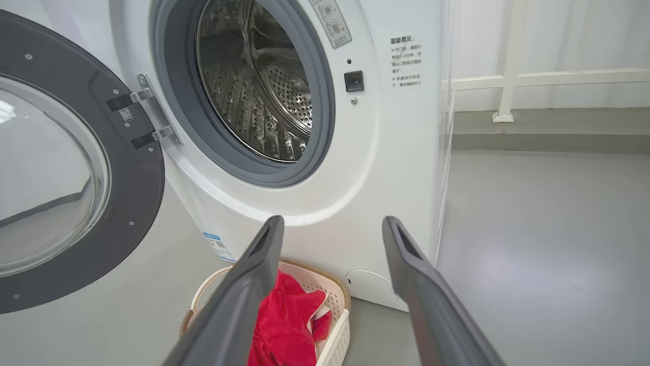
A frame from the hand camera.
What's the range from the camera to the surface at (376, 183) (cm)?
roughly 33 cm
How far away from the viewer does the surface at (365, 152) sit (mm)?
roughly 329 mm
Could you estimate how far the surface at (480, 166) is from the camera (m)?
roughly 0.87 m
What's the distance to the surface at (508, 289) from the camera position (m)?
roughly 0.50 m
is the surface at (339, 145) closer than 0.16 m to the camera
no
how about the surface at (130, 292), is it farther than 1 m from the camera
no
